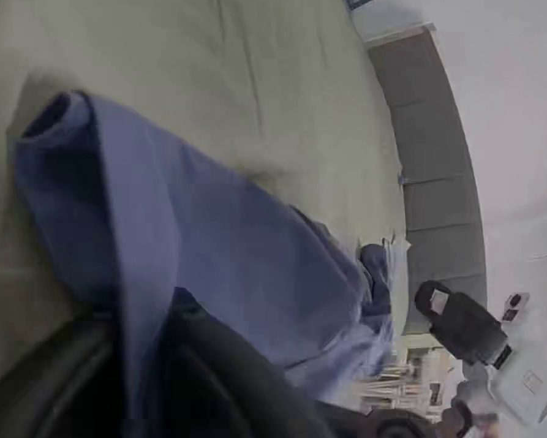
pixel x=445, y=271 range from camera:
107.2 cm
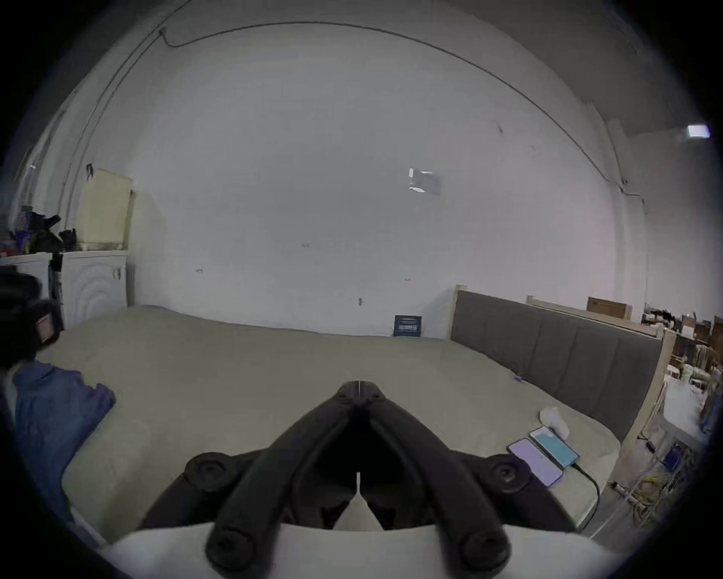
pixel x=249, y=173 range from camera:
102.0 cm
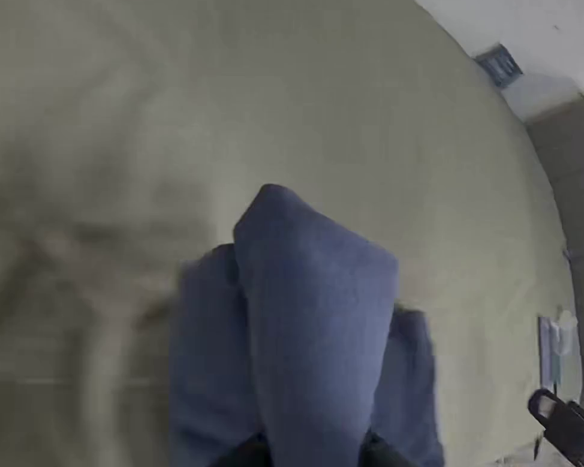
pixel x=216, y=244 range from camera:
23.8 cm
